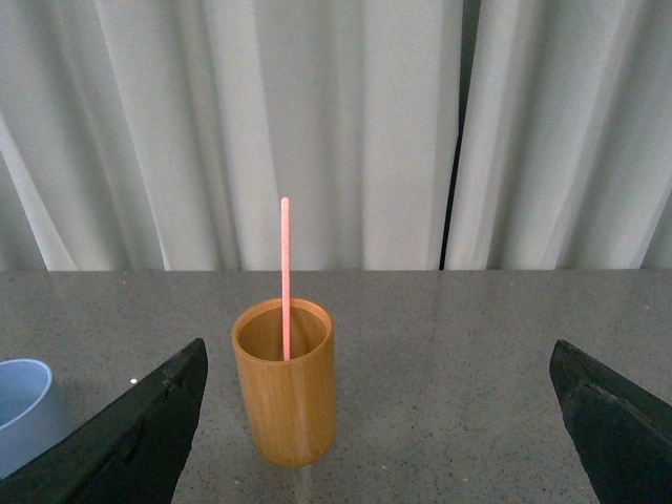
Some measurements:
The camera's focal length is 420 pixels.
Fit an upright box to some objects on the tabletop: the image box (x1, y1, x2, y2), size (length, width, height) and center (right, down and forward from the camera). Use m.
orange cup: [232, 298, 336, 467]; [0.078, 0.075, 0.128]; [-0.041, 0.118, 0.362] m

